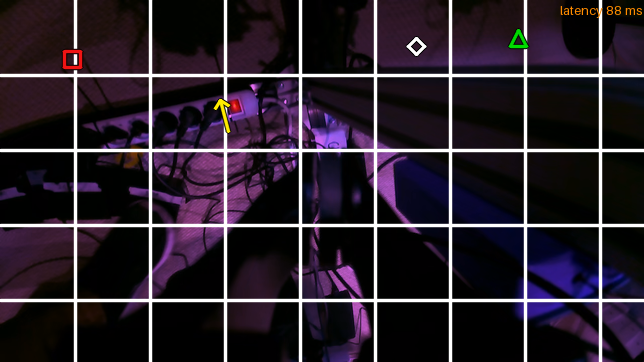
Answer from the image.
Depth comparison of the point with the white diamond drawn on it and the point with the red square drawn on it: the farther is the point with the white diamond drawn on it.
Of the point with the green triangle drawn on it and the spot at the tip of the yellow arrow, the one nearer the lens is the spot at the tip of the yellow arrow.
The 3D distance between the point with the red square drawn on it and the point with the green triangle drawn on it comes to 90.2 centimetres.
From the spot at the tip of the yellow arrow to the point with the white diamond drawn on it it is 42.4 centimetres.
